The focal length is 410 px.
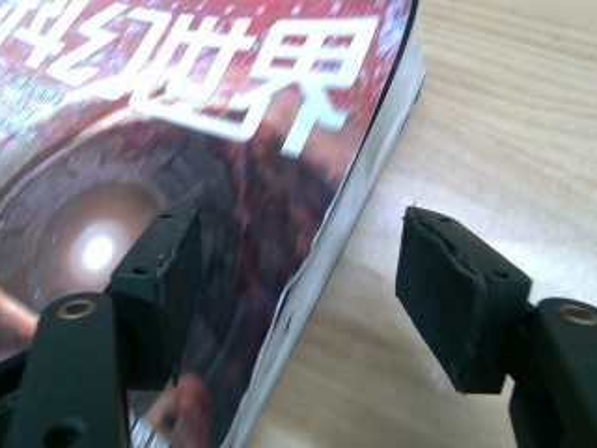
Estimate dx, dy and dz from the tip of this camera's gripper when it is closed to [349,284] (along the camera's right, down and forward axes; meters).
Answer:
(0.015, 0.010, 0.013)

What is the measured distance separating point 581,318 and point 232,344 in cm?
7.6

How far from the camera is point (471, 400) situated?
11.4cm

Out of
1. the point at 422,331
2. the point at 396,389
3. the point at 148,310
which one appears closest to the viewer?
the point at 148,310

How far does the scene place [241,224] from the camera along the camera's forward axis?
11.6 centimetres

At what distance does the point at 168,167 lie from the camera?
0.130 meters

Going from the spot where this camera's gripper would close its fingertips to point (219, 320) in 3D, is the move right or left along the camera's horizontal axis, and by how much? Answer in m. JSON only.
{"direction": "left", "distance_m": 0.021}

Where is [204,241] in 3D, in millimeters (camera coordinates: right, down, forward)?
(-27, 5, 114)

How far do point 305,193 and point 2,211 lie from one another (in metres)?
0.110

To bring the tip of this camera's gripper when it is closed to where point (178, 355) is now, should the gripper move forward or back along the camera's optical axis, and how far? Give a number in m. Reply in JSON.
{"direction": "back", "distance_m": 0.034}

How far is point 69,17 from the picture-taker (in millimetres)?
162

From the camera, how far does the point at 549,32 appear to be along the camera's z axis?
0.147 meters

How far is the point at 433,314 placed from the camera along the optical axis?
0.287ft

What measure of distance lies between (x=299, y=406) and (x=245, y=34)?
0.401ft

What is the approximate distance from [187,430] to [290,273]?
49 millimetres

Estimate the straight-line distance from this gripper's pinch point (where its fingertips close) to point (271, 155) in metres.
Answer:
0.030

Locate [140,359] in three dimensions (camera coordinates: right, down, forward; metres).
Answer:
(-0.029, 0.025, 0.073)

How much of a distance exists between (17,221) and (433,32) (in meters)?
0.163

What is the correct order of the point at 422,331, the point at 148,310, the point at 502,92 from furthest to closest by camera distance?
1. the point at 502,92
2. the point at 422,331
3. the point at 148,310

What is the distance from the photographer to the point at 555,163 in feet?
0.437

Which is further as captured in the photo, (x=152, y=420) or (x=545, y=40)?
(x=545, y=40)

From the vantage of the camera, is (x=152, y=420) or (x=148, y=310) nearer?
(x=148, y=310)

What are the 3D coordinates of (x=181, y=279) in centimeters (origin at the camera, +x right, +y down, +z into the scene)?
(-2.4, 1.1, 8.2)

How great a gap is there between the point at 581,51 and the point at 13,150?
0.204 meters

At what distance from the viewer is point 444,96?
5.60 inches

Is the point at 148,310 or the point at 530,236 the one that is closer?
the point at 148,310

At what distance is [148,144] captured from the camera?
0.441 feet
